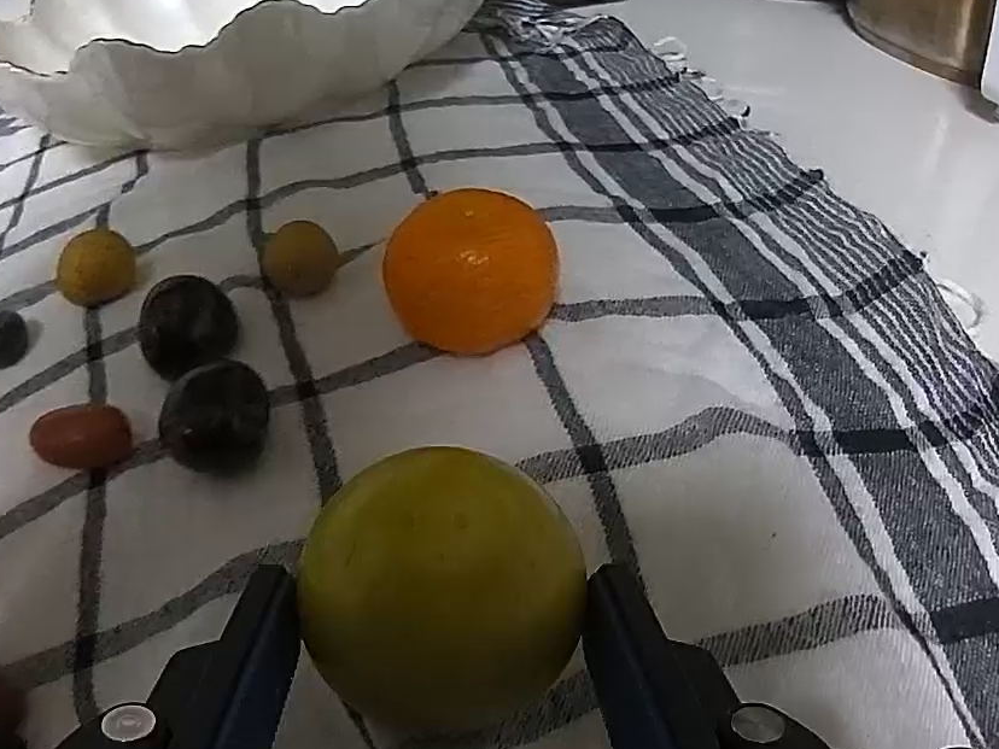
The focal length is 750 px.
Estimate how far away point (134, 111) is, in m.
0.259
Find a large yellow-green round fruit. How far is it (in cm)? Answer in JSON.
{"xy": [444, 589], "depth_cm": 10.0}
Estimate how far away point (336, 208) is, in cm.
25.2
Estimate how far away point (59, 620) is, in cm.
14.4
